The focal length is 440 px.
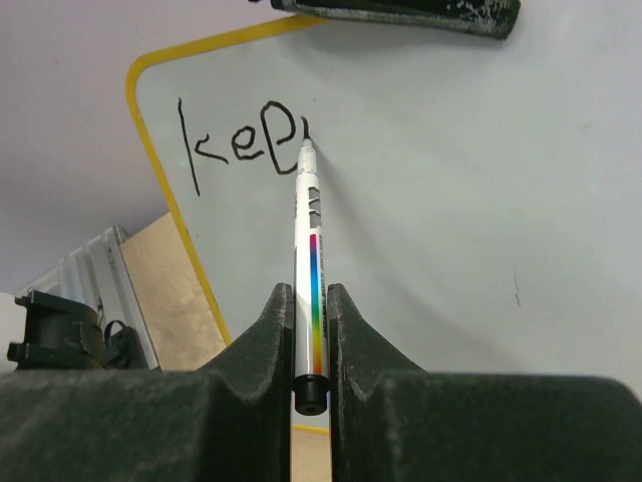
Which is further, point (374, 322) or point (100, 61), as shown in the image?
point (100, 61)

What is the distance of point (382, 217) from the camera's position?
22.1cm

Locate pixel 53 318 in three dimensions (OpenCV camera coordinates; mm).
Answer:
(-205, 60, 329)

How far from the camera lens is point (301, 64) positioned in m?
0.198

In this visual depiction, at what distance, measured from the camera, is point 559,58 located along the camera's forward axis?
162 millimetres

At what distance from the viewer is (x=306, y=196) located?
0.587 ft

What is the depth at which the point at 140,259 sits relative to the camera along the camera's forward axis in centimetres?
57.0

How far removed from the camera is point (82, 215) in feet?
1.956

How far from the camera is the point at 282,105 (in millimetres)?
211

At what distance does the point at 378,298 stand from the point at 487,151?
0.101 metres

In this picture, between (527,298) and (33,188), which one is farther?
(33,188)

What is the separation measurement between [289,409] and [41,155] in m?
0.556

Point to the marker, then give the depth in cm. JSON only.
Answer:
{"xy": [310, 251], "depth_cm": 15.7}

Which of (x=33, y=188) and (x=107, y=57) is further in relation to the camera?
(x=33, y=188)

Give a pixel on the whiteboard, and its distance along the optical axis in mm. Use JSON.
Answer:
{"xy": [506, 201], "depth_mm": 193}

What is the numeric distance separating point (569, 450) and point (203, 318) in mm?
470

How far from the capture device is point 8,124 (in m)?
0.487

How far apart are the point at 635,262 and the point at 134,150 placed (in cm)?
56.0

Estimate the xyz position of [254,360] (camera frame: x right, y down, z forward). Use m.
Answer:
(-0.013, 0.023, 0.083)
